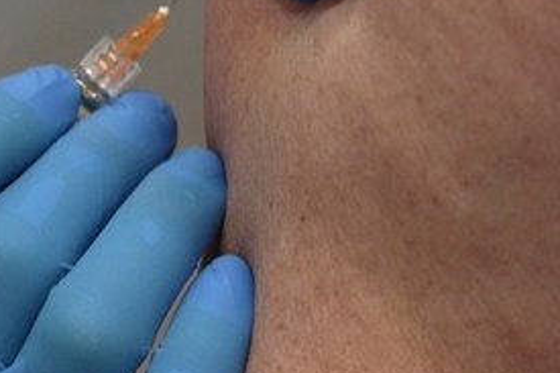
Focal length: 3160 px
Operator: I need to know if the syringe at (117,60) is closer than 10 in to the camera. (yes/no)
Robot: no
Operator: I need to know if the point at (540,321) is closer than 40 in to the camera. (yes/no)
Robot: yes
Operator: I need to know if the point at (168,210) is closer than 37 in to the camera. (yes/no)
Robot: yes
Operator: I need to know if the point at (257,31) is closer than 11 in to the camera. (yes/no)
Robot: no
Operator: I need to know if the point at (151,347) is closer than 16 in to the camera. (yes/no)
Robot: no
